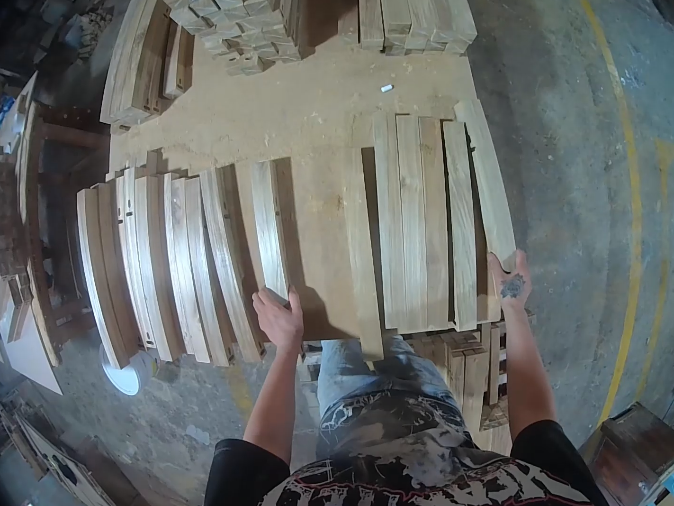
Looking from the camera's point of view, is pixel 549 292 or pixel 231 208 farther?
pixel 549 292

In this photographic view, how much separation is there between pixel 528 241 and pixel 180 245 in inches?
55.18

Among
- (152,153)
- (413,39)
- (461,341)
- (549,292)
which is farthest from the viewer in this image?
(549,292)

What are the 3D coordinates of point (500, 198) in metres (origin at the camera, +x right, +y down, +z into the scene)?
(0.336, -0.116, 0.529)

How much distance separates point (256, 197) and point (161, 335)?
410 mm

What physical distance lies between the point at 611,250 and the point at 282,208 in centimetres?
175.0

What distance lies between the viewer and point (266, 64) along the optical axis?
582 mm

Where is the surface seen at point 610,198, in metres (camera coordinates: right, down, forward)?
(1.529, -0.323, 1.080)

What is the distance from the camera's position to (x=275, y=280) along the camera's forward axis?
0.605m

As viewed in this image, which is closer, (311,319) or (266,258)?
(266,258)

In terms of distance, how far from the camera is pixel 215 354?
2.112 feet

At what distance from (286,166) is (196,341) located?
46.9cm

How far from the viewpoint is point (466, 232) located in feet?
1.804

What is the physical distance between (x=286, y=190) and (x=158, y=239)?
0.339 m

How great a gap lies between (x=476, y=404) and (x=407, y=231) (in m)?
0.906

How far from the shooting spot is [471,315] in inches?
22.32

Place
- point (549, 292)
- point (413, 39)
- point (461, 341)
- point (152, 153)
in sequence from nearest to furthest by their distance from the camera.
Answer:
1. point (413, 39)
2. point (152, 153)
3. point (461, 341)
4. point (549, 292)

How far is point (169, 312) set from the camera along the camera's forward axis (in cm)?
63.4

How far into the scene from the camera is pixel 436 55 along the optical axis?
54.6 centimetres

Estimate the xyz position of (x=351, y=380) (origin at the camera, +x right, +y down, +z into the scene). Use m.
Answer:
(0.028, 0.308, 0.659)

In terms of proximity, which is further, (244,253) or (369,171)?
(244,253)

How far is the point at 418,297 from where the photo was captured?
579 mm

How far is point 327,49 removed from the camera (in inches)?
22.47
